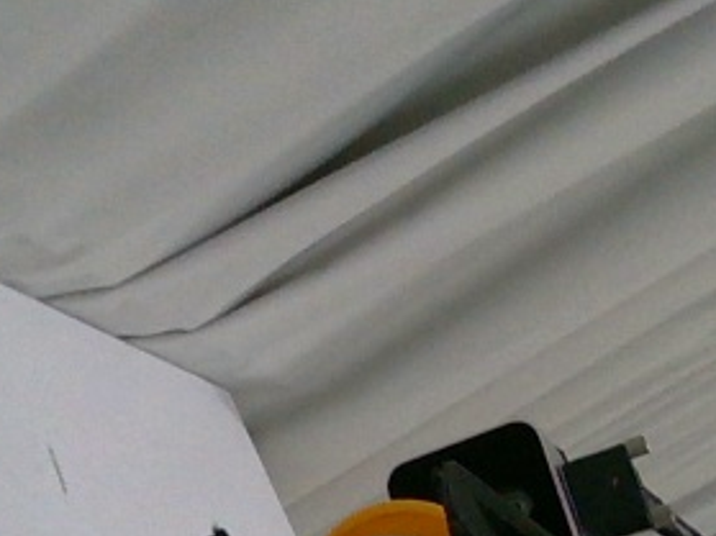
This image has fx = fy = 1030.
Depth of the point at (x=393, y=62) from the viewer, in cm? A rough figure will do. 69
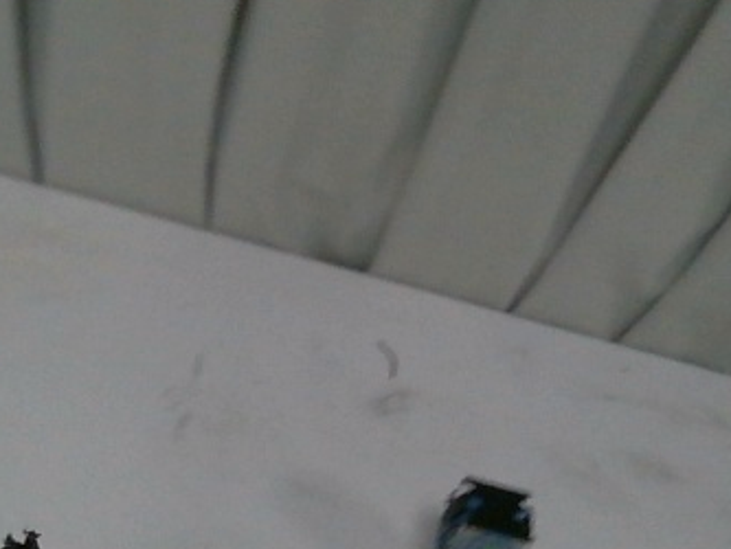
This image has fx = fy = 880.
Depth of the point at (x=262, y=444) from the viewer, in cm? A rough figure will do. 48
